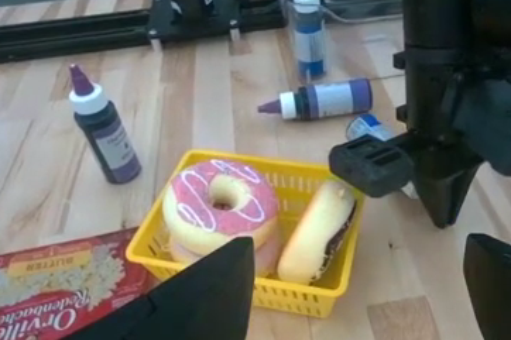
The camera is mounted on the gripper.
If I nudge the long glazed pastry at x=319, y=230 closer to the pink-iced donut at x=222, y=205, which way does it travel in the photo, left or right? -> Left.
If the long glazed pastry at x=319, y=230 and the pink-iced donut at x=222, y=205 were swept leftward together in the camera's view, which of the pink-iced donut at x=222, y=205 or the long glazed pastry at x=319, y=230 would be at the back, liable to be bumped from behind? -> The long glazed pastry.
